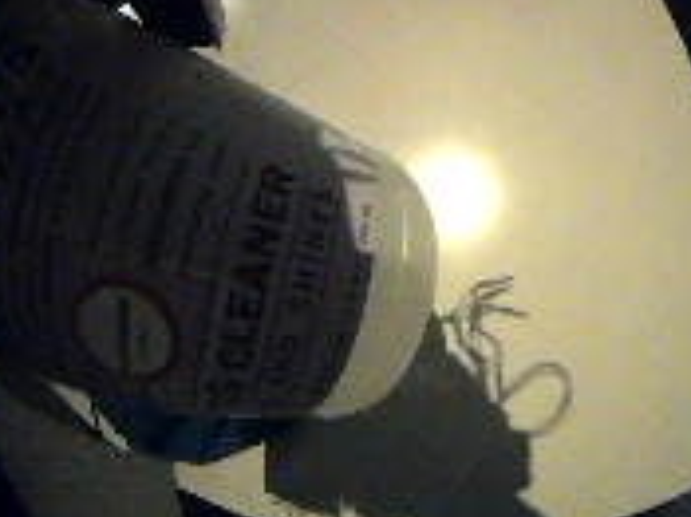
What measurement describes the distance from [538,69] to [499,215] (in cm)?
17.6

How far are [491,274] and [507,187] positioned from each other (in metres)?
0.078

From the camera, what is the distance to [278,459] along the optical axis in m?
0.262

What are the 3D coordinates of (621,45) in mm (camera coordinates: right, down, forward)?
(299, -266, 188)

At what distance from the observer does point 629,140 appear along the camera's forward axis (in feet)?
0.584

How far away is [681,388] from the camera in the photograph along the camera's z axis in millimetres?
134

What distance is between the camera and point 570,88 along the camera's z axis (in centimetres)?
20.7

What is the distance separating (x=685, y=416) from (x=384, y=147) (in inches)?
15.30

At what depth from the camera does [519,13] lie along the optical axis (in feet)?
0.791

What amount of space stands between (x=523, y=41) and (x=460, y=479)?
44.4 cm

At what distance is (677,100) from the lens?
15.5cm

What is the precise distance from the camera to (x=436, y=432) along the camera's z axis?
0.216 meters

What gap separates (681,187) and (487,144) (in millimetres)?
211

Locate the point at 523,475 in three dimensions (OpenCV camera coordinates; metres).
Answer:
(0.122, 0.188, 0.184)

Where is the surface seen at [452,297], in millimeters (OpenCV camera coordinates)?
(81, 33, 225)

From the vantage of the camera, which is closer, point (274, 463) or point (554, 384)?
point (554, 384)

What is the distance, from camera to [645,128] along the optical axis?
171mm

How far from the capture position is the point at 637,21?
0.180 m

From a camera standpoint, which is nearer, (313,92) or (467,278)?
(467,278)

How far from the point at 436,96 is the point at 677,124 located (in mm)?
278

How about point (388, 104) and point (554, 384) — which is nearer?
point (554, 384)
